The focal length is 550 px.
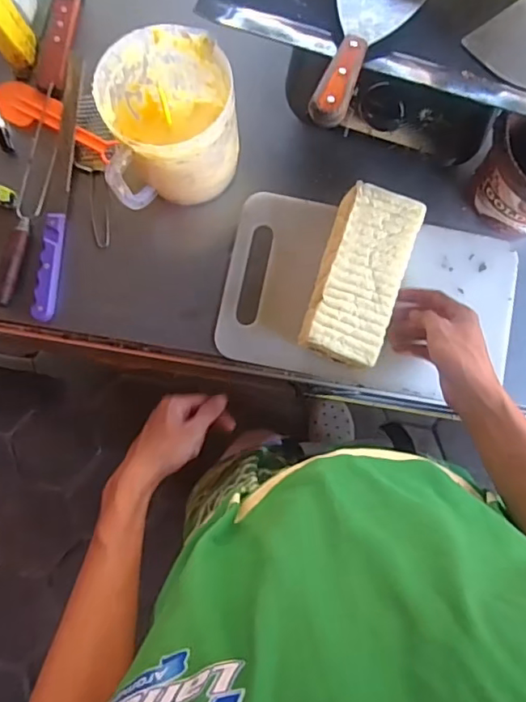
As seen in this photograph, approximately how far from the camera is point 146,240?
0.636m

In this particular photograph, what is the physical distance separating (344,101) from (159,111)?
0.228m

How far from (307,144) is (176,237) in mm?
190

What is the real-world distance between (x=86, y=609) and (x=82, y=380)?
1.083m

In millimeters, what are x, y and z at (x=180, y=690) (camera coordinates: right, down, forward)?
(-34, 146, 248)

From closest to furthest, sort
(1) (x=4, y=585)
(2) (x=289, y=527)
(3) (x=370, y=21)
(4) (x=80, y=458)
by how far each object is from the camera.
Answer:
(2) (x=289, y=527) → (3) (x=370, y=21) → (1) (x=4, y=585) → (4) (x=80, y=458)

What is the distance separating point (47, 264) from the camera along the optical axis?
615 mm

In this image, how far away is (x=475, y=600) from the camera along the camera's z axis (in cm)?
25.6

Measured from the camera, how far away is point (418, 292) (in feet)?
1.874

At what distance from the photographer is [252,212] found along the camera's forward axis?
2.042ft

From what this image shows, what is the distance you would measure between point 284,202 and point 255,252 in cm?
6.7

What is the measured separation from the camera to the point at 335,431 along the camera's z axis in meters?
1.325

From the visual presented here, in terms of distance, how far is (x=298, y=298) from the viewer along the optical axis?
2.023 feet

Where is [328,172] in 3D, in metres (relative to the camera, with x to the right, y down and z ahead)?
(0.079, -0.214, 0.638)

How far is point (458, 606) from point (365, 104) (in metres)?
0.499

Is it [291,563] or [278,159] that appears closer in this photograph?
[291,563]

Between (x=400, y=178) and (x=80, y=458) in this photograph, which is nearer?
(x=400, y=178)

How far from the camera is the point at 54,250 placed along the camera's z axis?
2.026ft

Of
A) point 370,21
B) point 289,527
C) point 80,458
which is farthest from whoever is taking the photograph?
point 80,458

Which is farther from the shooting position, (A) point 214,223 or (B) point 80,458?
(B) point 80,458

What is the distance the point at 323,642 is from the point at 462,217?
1.657ft

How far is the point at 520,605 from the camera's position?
259 mm

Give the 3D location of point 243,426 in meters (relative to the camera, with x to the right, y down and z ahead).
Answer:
(-0.043, 0.183, 1.374)
